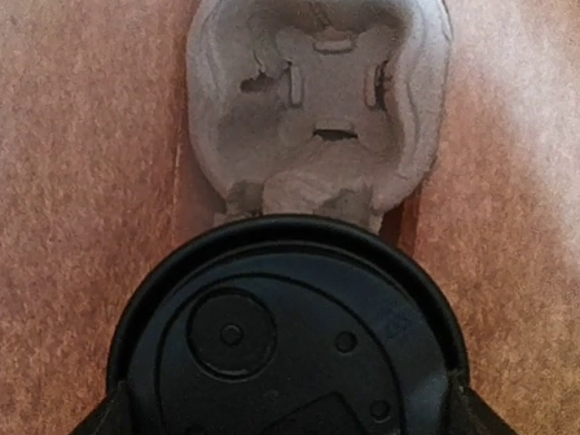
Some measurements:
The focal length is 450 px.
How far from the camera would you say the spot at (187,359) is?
0.085 meters or so.
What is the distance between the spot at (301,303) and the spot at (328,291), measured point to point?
It comes to 0.006 meters.
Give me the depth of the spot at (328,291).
I'd estimate 0.086 meters.
